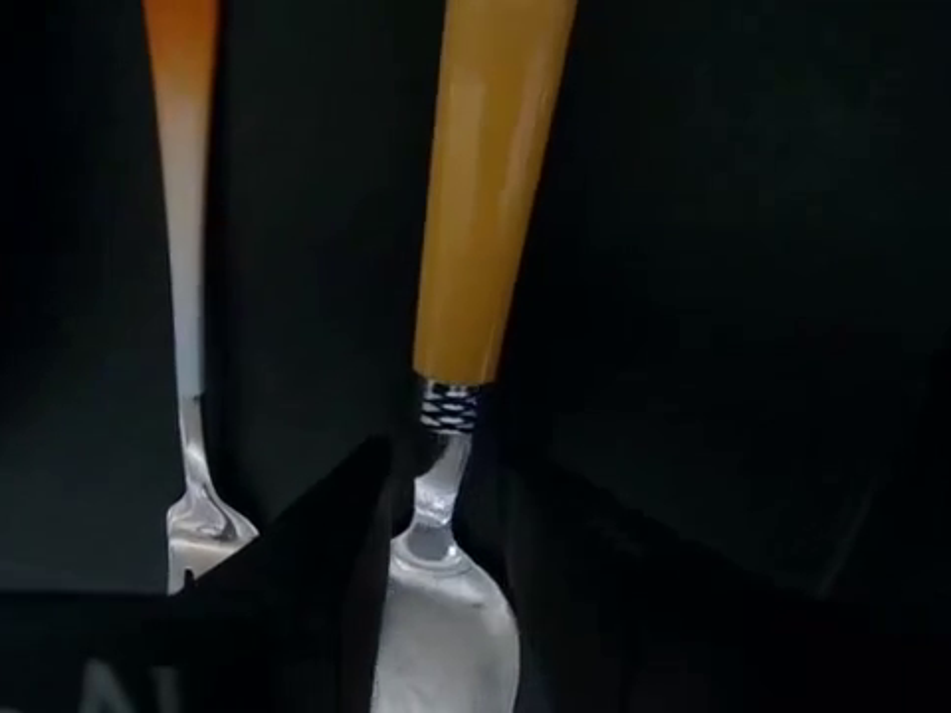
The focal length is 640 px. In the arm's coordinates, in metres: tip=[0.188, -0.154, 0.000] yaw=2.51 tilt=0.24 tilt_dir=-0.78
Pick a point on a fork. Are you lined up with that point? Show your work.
Fork: pixel (185, 298)
Spot straight below the gripper: (460, 470)
Offset right in the picture ≈ -0.048 m
Offset up in the picture ≈ 0.030 m
Picture right, in the arm's axes = (cos(yaw), sin(yaw)) = (cos(2.51), sin(2.51)) = (-0.807, 0.590)
Picture up, in the arm's axes = (-sin(yaw), cos(yaw)) = (-0.590, -0.807)
Move = offset right * picture right + offset up * picture up = -0.048 * (-0.807, 0.590) + 0.030 * (-0.590, -0.807) = (0.021, -0.053) m
Target = tip + move = (0.188, -0.154) + (0.021, -0.053) = (0.209, -0.207) m
Distance to move = sqrt(0.021^2 + (-0.053)^2) = 0.057 m
Lined up (within 0.02 m)? 0.057 >= 0.02, so no
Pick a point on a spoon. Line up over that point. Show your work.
Spoon: pixel (490, 179)
Spot straight below the gripper: (460, 470)
Offset right in the picture ≈ 0.005 m
Offset up in the picture ≈ 0.049 m
Picture right, in the arm's axes = (cos(yaw), sin(yaw)) = (cos(2.51), sin(2.51)) = (-0.807, 0.590)
Picture up, in the arm's axes = (-sin(yaw), cos(yaw)) = (-0.590, -0.807)
Move = offset right * picture right + offset up * picture up = 0.005 * (-0.807, 0.590) + 0.049 * (-0.590, -0.807) = (-0.033, -0.037) m
Target = tip + move = (0.188, -0.154) + (-0.033, -0.037) = (0.155, -0.191) m
Distance to move = sqrt((-0.033)^2 + (-0.037)^2) = 0.050 m
Lined up already (within 0.02 m)? 0.050 >= 0.02, so no
